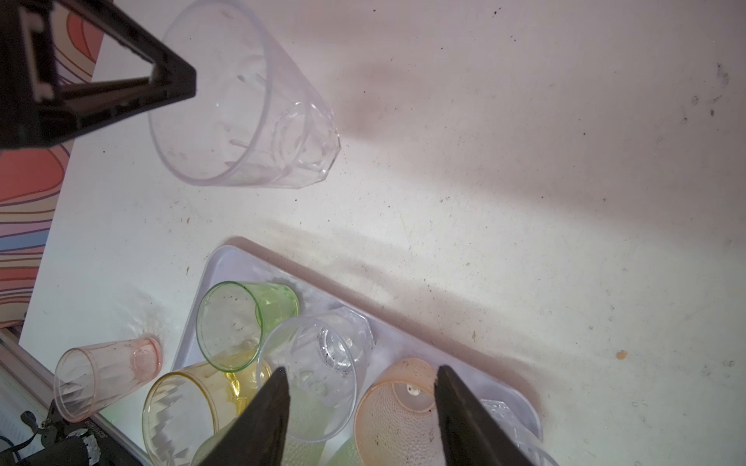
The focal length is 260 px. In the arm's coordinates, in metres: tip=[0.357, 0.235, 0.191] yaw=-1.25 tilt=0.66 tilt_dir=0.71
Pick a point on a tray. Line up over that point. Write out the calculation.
Tray: at (406, 336)
Where the gripper would land: (410, 312)
Error right in the picture: about -0.004 m
Error up in the picture: about -0.022 m
Picture right, in the arm's axes = (cos(yaw), sin(yaw)) = (cos(-1.25), sin(-1.25)) = (0.315, -0.949)
Picture up, in the arm's axes = (-sin(yaw), cos(yaw)) = (0.949, 0.315)
Move = error right * picture right + error up * picture up = -0.004 * (0.315, -0.949) + (-0.022) * (0.949, 0.315) = (-0.022, -0.003) m
Target = tip + move = (0.357, 0.235) + (-0.022, -0.003) = (0.335, 0.232) m
Distance to move = sqrt((-0.022)^2 + (-0.003)^2) = 0.022 m
Already lined up (within 0.02 m)? 0.022 >= 0.02, so no
